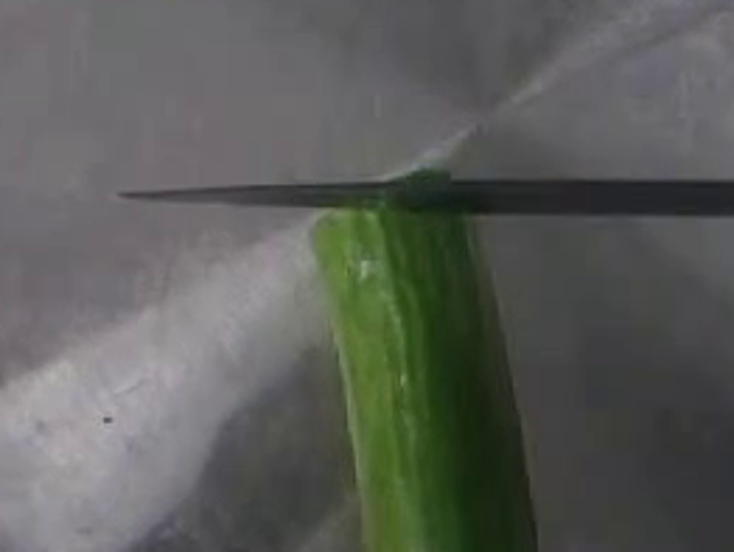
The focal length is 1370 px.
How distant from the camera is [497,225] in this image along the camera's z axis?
0.749 ft

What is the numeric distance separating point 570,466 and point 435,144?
56mm

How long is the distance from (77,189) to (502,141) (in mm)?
70

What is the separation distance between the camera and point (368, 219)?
0.662ft

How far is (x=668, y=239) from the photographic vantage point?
9.10 inches

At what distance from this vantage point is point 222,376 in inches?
8.48

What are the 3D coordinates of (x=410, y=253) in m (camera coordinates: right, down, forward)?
(0.006, -0.003, 0.199)

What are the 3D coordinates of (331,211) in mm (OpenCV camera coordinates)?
(-5, -10, 208)

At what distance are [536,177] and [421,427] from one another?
57mm

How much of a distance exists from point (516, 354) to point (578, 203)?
2.7 centimetres

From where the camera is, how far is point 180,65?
0.23m

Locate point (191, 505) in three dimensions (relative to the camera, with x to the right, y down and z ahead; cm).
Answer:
(-2.7, 3.5, 20.9)

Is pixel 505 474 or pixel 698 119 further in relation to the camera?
pixel 698 119

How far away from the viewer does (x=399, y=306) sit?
19.7 cm

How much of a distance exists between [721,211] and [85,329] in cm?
10.5

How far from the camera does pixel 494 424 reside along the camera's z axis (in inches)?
7.72

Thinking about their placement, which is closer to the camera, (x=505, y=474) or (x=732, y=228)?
(x=505, y=474)

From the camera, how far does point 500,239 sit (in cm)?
22.8

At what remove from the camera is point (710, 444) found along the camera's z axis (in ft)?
0.73
